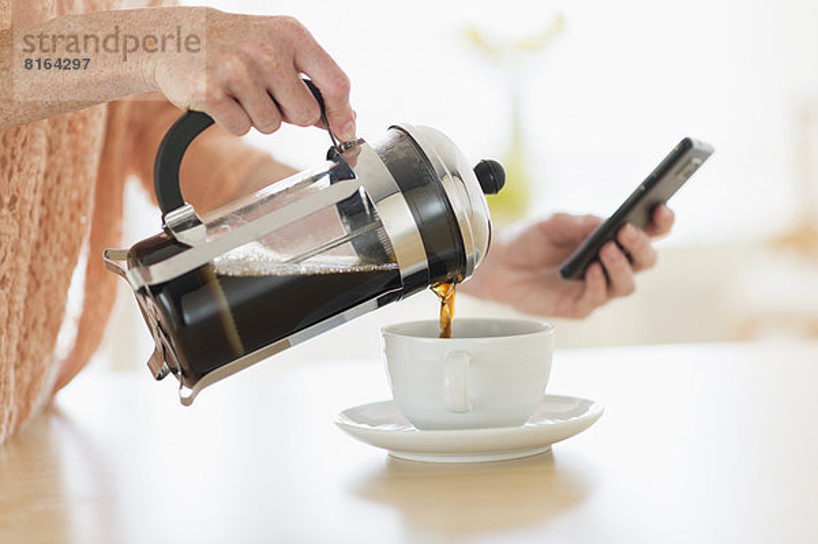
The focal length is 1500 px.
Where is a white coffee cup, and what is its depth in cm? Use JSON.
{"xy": [468, 371], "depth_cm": 84.8}
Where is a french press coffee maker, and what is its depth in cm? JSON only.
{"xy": [303, 248], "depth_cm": 82.7}
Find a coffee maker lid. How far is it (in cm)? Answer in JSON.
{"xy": [461, 188], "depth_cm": 84.1}
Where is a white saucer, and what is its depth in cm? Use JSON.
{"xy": [469, 442], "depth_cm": 83.3}
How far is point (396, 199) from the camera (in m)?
0.83
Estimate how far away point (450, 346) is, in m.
0.85
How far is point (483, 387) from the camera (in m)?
0.85
